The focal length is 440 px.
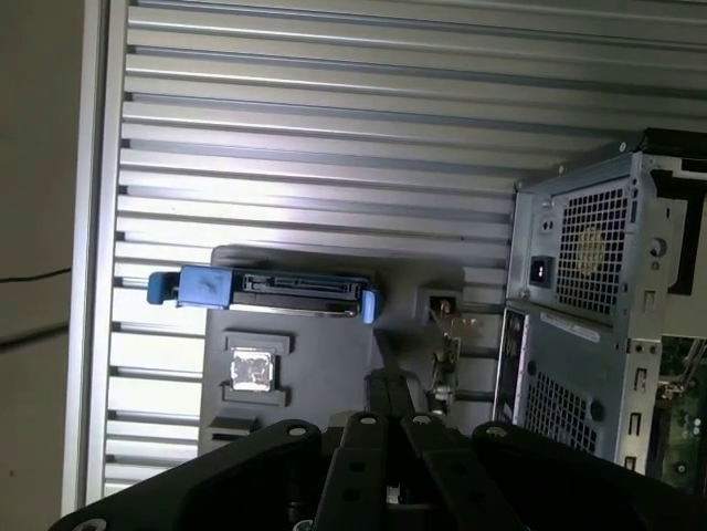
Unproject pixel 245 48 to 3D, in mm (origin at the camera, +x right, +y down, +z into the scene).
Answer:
(-92, -189, 368)

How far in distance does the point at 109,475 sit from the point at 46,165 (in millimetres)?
1076

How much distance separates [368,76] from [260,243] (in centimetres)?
17.0

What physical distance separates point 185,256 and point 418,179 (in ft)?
0.695

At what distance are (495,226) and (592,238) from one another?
0.108 metres

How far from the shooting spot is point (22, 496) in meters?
1.196

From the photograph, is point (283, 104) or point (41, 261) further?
point (41, 261)

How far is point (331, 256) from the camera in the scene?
376mm

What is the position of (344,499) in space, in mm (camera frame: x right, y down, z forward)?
(-2, 42, 79)

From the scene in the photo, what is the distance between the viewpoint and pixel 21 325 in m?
1.163

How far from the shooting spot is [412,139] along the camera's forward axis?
1.223 feet

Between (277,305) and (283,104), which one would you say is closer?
(277,305)

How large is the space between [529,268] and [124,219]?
1.138ft

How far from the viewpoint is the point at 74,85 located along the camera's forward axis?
3.724 ft

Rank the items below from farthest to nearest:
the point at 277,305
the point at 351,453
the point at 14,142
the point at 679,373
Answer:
the point at 14,142
the point at 679,373
the point at 277,305
the point at 351,453

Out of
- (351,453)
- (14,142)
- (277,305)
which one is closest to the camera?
(351,453)

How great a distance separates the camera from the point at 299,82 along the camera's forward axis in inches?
14.55

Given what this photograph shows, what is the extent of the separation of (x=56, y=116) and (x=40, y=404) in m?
0.774

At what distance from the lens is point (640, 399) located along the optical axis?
0.210 metres

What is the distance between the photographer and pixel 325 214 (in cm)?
37.6

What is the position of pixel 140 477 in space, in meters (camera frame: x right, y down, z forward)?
(-0.191, 0.185, 0.386)

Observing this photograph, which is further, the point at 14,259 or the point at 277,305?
the point at 14,259

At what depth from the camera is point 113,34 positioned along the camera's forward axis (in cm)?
36.6
